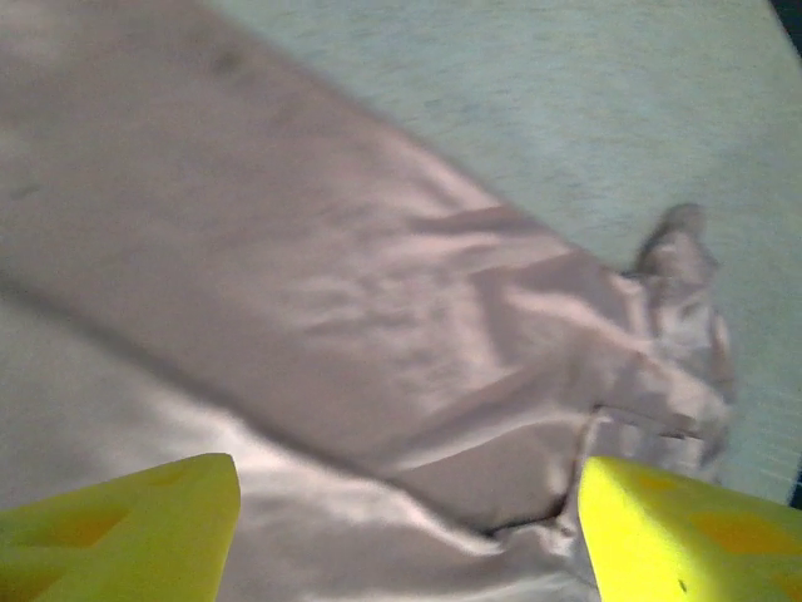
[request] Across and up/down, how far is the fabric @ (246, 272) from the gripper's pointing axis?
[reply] 3.2 in to the left, then 1.0 in down.
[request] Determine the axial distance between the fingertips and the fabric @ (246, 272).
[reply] 6.0 in.
